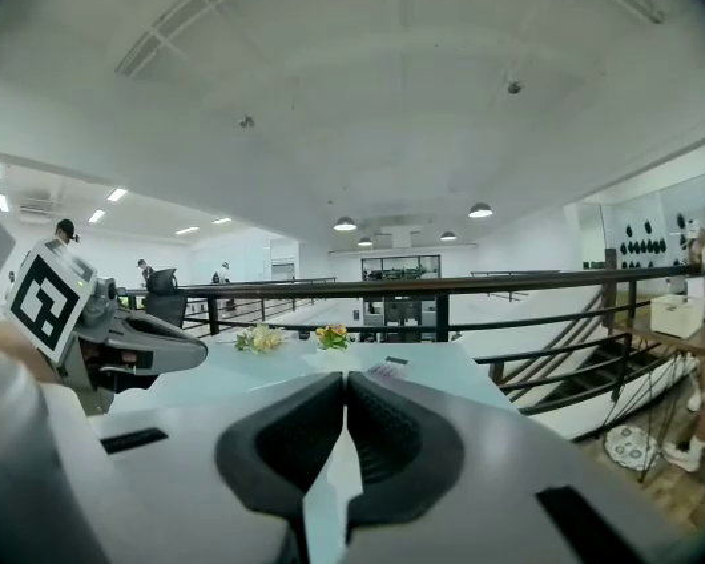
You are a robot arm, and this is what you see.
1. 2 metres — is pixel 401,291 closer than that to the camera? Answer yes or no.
Yes
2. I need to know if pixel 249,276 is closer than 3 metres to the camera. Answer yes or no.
No
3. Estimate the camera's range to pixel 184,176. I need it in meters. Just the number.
2.07
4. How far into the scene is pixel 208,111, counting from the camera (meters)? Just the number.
1.76
